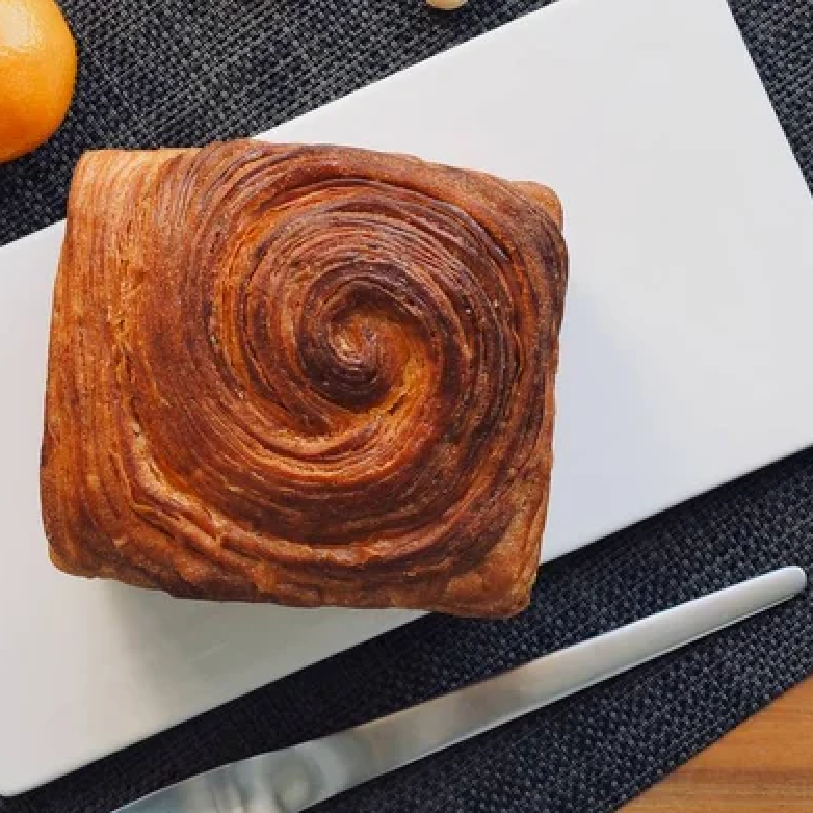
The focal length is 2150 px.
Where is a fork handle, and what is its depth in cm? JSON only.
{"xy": [539, 683], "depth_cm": 50.2}
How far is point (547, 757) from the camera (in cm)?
51.0
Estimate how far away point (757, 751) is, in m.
0.51
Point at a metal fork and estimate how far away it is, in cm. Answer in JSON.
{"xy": [385, 741], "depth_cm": 50.2}
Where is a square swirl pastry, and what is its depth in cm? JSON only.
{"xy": [304, 377], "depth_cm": 42.6}
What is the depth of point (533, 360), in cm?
43.5
